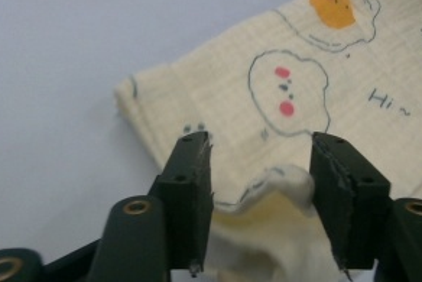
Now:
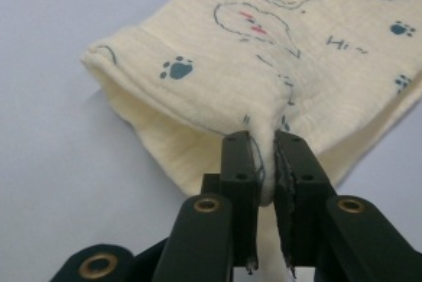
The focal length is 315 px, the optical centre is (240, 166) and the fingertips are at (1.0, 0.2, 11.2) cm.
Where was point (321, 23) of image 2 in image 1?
[366, 72]
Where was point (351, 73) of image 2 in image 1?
[389, 141]
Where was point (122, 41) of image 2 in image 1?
[149, 77]
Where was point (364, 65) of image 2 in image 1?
[404, 133]
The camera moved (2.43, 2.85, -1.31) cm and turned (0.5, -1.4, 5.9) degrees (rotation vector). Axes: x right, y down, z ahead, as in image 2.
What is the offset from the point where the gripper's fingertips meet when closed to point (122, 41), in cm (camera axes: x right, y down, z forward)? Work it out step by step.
In image 1: (149, 77)
Lens distortion: small
Without the rotation = (149, 77) rotated by (-0.5, 1.4, -5.9) degrees = (149, 90)
Disparity in y = 90 - 41 = 49 px
Pixels from centre = 90 - 166 = -76 px
Depth = (focal length * move down - pixels from centre * move ahead) / disparity = (315 * 2.85 - (-76) * (-1.31)) / 49 = (897.75 - 99.56) / 49 = 798.19 / 49 = 16.3 cm
Right of the camera = (x - centre x) * depth / focal length = (122 - 240) * 16.3 / 315 = -6.1 cm
Down from the camera = (y - centre y) * depth / focal length = (41 - 166) * 16.3 / 315 = -6.5 cm
From the fingertips = (right, down, depth) - fingertips = (-6.1, -6.5, 16.3) - (1.0, 0.2, 11.2) = (-7.1, -6.7, 5.1) cm
Between the fingers? no
